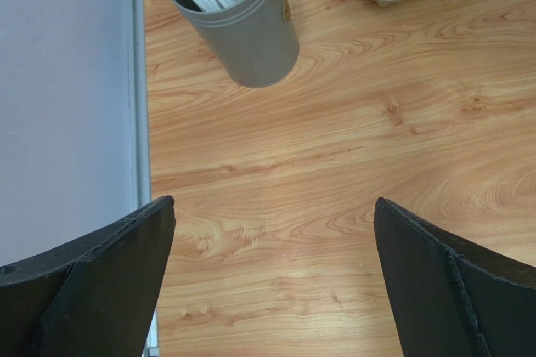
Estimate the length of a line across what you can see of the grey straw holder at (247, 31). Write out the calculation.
Physical size ≈ 10.1 cm
Opposite edges: (202, 38), (290, 14)
Size in the image = √((290 − 202)² + (38 − 14)²) = 91 px
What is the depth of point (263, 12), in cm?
34.5
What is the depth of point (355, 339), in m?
0.38
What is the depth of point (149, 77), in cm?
51.7
